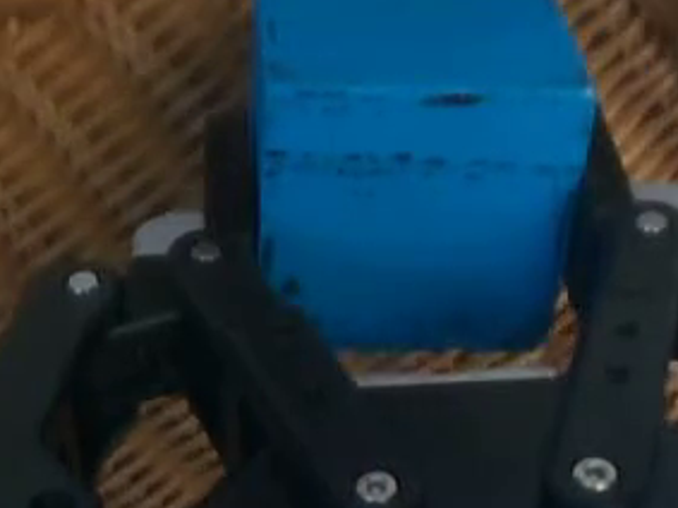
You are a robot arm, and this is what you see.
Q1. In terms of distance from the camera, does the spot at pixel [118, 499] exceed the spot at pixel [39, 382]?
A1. yes

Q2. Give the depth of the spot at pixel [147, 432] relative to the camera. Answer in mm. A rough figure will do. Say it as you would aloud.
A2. three hundred forty-three millimetres

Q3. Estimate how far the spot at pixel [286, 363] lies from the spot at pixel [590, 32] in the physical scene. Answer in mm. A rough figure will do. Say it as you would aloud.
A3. one hundred seventy-five millimetres

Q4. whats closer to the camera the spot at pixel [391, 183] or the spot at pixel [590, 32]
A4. the spot at pixel [391, 183]

